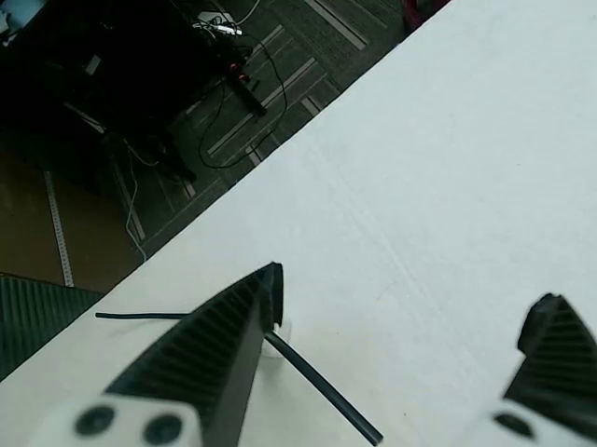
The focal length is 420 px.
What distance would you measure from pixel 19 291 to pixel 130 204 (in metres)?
0.640

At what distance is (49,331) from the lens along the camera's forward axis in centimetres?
106.7

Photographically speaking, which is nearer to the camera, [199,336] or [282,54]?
[199,336]

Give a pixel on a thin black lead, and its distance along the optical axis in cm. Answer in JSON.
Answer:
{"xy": [322, 386], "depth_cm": 18.2}

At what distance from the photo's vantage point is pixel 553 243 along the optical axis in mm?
259

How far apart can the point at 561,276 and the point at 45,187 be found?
59.24 inches

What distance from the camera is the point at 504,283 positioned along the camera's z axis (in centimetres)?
26.4

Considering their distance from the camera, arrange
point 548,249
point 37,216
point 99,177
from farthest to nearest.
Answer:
point 99,177 → point 37,216 → point 548,249

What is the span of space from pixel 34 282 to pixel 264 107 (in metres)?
0.876

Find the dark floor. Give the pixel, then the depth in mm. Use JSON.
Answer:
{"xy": [216, 125], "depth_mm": 1557}

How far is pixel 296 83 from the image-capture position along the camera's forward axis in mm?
1438

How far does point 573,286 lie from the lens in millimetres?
247

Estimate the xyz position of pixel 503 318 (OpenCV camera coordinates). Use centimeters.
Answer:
(12.0, 5.8, 25.7)

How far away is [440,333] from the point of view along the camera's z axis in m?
0.270

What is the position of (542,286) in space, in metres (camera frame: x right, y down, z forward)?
(0.142, 0.038, 0.254)

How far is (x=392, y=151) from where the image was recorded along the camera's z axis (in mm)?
328

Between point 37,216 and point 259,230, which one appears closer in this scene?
point 259,230

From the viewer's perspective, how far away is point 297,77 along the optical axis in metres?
1.446

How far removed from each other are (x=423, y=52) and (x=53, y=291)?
1.142m
